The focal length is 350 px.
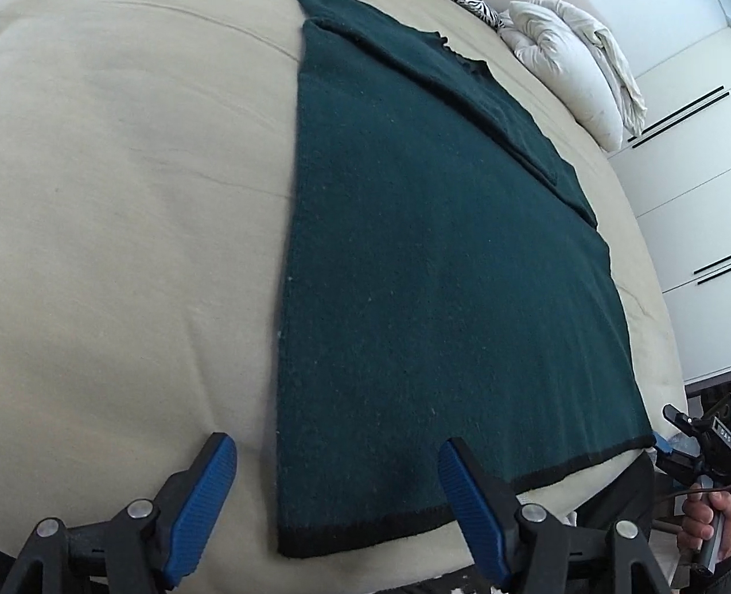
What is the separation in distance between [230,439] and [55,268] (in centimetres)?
8.2

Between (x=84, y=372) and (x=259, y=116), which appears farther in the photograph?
(x=259, y=116)

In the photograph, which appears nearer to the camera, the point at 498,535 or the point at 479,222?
the point at 498,535

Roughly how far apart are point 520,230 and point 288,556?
0.801 ft

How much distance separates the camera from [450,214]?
193 mm

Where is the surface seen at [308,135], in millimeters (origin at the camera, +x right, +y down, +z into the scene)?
(-27, -83, 165)

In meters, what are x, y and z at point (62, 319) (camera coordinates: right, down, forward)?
(-0.092, 0.003, 0.078)

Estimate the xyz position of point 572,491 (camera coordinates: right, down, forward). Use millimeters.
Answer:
(155, 132, 194)

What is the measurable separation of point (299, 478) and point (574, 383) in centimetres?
21.3

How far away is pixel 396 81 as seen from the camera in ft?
0.759

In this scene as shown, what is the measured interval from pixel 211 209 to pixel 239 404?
2.90 inches

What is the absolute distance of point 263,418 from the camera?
106mm

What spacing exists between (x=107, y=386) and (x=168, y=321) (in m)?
0.029

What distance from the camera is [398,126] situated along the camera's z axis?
20.3 cm

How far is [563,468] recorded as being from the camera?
0.187 metres

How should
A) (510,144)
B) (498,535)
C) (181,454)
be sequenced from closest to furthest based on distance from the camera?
(498,535), (181,454), (510,144)

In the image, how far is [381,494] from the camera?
117 millimetres

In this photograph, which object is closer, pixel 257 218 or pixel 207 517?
pixel 207 517

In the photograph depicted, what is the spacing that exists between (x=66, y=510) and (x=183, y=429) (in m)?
0.047

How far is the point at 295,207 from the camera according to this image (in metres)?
0.144

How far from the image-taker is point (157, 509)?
0.058 meters

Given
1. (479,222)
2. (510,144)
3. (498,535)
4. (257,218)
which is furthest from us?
(510,144)

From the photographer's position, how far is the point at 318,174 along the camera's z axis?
6.18 inches
